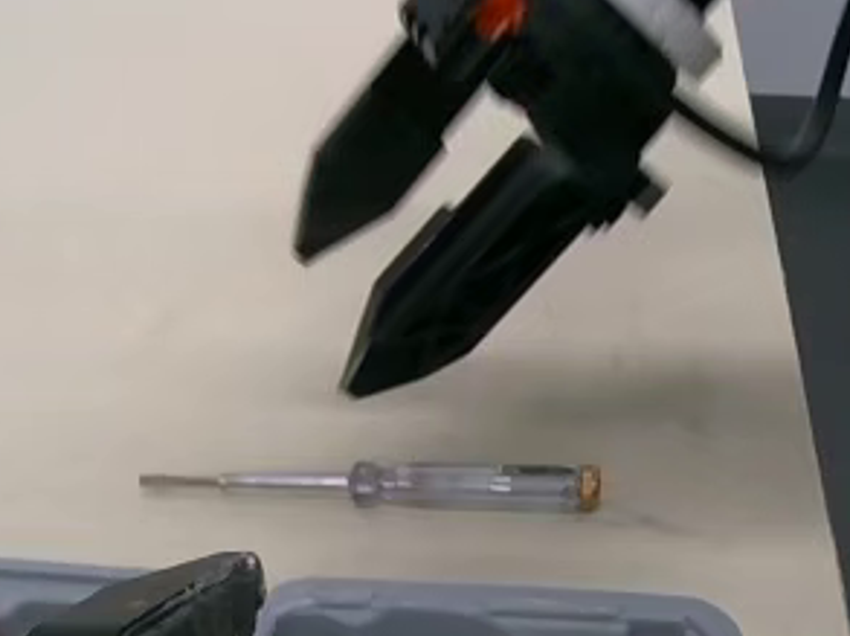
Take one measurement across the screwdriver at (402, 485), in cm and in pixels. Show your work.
Physical span ≈ 13.1 cm
Opposite edges: (140, 480), (598, 489)
Apparent span = √((598 - 140)² + (489 - 480)²) = 458 px
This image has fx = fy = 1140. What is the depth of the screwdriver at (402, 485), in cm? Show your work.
Distance from the camera = focal length × physical span / apparent span = 1140 × 13.1 / 458 = 32.6 cm
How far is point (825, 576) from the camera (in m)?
0.311
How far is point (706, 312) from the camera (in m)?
0.385
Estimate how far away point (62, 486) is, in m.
0.323
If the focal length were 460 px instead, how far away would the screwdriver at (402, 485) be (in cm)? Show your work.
Distance from the camera = focal length × physical span / apparent span = 460 × 13.1 / 458 = 13.2 cm
